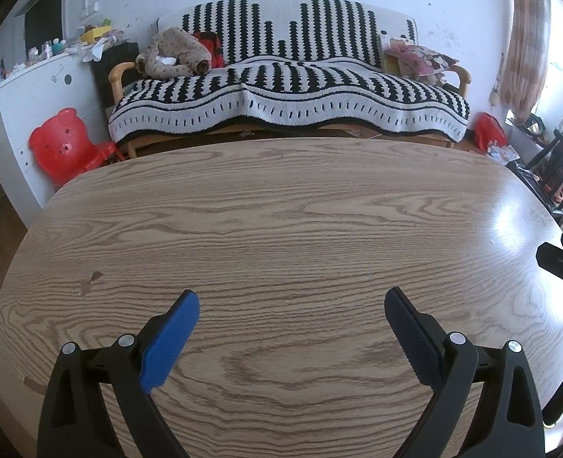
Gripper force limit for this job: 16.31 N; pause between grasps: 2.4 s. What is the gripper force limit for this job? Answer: 16.31 N
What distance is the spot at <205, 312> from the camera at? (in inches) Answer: 7.8 inches
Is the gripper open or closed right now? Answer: It is open.
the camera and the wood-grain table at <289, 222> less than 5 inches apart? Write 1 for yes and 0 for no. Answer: 0
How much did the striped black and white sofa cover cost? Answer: Can't tell from the photo.
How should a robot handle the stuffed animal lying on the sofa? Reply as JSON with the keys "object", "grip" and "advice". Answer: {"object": "stuffed animal", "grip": "gentle but secure", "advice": "Grasp it around the body, since it is soft and will squash, and lift it slowly so it does not snag on the blanket."}
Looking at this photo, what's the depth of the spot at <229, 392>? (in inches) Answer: 5.9 inches
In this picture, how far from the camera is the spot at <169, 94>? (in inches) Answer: 28.9 inches
